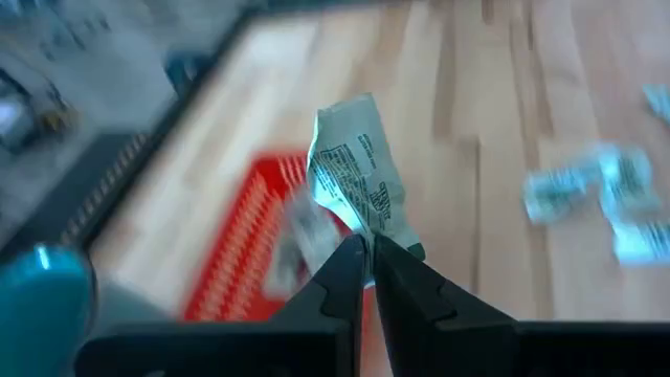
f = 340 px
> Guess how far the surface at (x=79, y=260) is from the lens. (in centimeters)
Roughly 19.9 centimeters from the viewpoint.
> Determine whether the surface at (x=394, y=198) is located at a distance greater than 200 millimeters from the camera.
no
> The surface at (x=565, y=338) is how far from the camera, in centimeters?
Approximately 3.5 centimeters.
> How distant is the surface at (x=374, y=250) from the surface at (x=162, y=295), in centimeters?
Somewhere around 25.7 centimeters.
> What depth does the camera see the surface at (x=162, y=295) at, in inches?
Close to 11.2 inches.
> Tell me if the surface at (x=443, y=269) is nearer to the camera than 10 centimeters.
no
